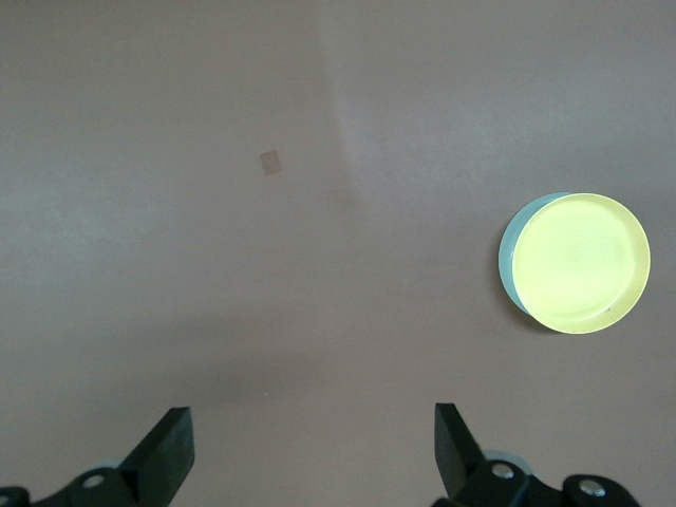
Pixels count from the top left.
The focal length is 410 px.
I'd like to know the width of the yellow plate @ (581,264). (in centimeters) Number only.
17.3
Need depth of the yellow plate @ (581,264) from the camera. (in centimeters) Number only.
55.3
